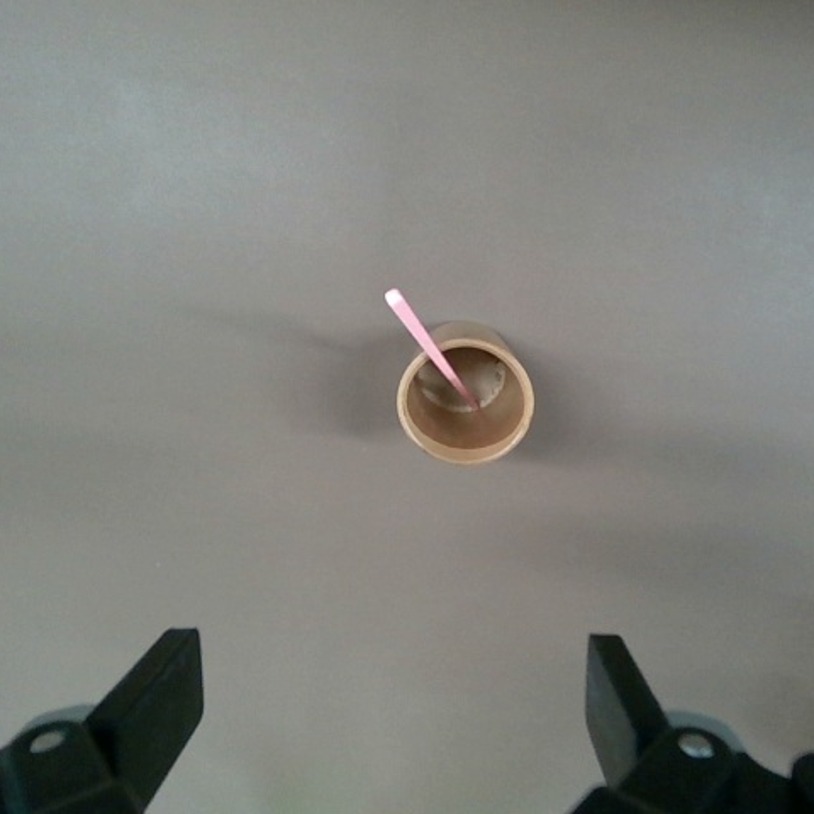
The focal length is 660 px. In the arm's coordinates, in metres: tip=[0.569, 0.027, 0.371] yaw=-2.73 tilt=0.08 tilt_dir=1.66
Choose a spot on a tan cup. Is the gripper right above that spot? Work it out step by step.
Tan cup: at (457, 433)
Where the gripper would land: (436, 401)
Gap right in the image ≈ 0.016 m
Gap up in the image ≈ -0.014 m
Image right, in the arm's axes = (cos(yaw), sin(yaw)) = (cos(-2.73), sin(-2.73)) = (-0.916, -0.400)
Image up, in the arm's axes = (-sin(yaw), cos(yaw)) = (0.400, -0.916)
Move = gap right × image right + gap up × image up = 0.016 × (-0.916, -0.400) + (-0.014) × (0.400, -0.916) = (-0.020, 0.006) m
New position = tip + move = (0.569, 0.027) + (-0.020, 0.006) = (0.549, 0.033) m
Distance to move = √((-0.020)² + 0.006²) = 0.021 m
Lined up (within 0.02 m)? 0.021 ≥ 0.02, so no
